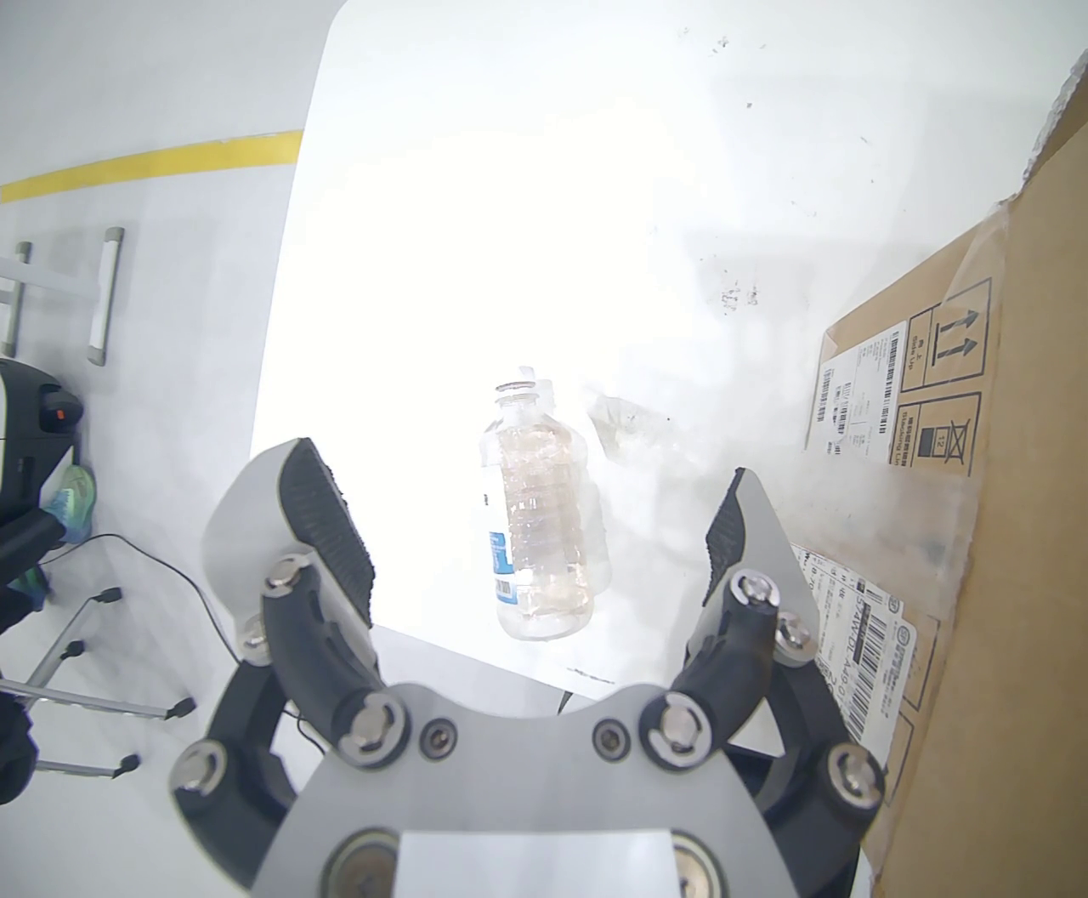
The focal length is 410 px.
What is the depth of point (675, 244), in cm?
28.9
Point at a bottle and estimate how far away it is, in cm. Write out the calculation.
Position in the image: (534, 459)
Opposite edges: (529, 368), (542, 640)
Size in the image = √((542 - 529)² + (640 - 368)²) = 272 px
True size ≈ 19.6 cm
Distance from the camera = focal length · true size / size in the image = 410 · 19.6 / 272 = 29.5 cm
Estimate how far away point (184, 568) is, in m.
1.193
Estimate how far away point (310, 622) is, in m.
0.076
